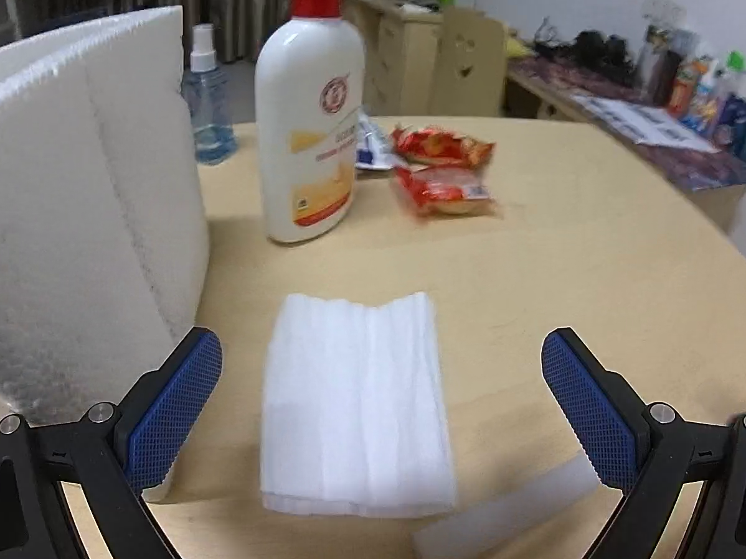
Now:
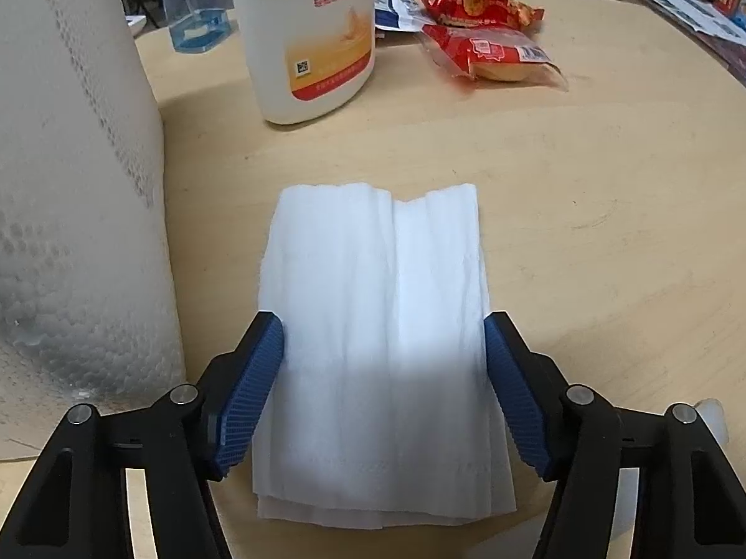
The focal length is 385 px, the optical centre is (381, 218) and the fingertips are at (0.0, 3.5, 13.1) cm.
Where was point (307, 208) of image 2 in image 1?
[303, 308]
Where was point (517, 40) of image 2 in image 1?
[465, 179]
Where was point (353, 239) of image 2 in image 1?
[336, 335]
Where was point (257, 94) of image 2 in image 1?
[266, 217]
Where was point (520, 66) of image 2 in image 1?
[464, 203]
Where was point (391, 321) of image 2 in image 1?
[362, 390]
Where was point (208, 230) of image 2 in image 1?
[229, 318]
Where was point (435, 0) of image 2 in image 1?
[403, 141]
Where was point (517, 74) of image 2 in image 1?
[462, 208]
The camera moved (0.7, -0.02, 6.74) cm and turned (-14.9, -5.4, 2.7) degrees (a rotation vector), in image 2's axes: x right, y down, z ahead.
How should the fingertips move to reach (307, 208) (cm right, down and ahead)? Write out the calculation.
Match in image 1: (303, 308)
Lens distortion: small
Without the rotation = (303, 308) rotated by (14.9, 5.4, -2.7) degrees = (344, 208)
Shift in x = 344 − 307 = 37 px
Pixels from centre = 344 − 381 = -37 px
Depth = (focal length × move right − pixels from centre × move ahead) ÷ shift = (385 × 0.7 − (-37) × 6.74) ÷ 37 = (269.5 − (-249.38)) ÷ 37 = 518.88 ÷ 37 = 14.0 cm
Right of the camera = (x − centre x) × depth ÷ focal length = (307 − 381) × 14.0 ÷ 385 = -2.7 cm
Down from the camera = (y − centre y) × depth ÷ focal length = (208 − 218) × 14.0 ÷ 385 = -0.4 cm
From the fingertips = (right, down, depth) − fingertips = (-2.7, -0.4, 14.0) − (0.0, 3.5, 13.1) = (-2.7, -3.9, 0.9) cm
Between the fingers? no
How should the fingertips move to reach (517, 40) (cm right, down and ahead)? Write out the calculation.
Match in image 1: (465, 179)
Lens distortion: too large to triangulate
Depth by eye ≈ 20.7 cm
Right of the camera ≈ 8.4 cm
Down from the camera ≈ -11.0 cm
From the fingertips = (right, down, depth) − fingertips = (8.4, -11.0, 20.7) − (0.0, 3.5, 13.1) = (8.4, -14.5, 7.6) cm
Between the fingers? no
